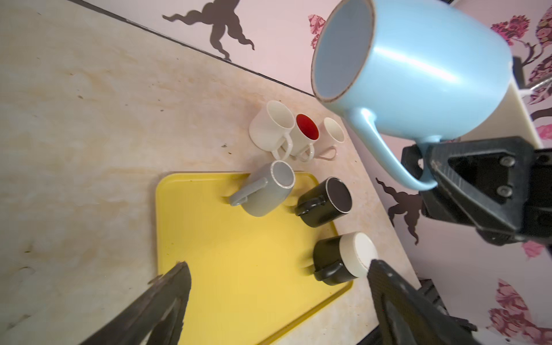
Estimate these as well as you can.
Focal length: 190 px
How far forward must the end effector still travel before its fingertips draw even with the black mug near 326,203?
Looks like 10.0 inches.
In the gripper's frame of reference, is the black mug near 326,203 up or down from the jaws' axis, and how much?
The up/down offset of the black mug near 326,203 from the tool axis, in the end effector's frame, is 6.0 inches down.
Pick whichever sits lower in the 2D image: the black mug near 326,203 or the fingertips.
In the 2D image, the fingertips appear lower than the black mug near 326,203.
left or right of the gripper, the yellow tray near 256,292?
My answer: left.
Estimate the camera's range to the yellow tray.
Around 12.5 inches.
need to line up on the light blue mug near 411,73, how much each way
The move is 2.8 inches right and 3.2 inches up.
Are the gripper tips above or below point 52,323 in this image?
In the image, the gripper tips are above point 52,323.
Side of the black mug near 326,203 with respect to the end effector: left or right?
Looks like right.
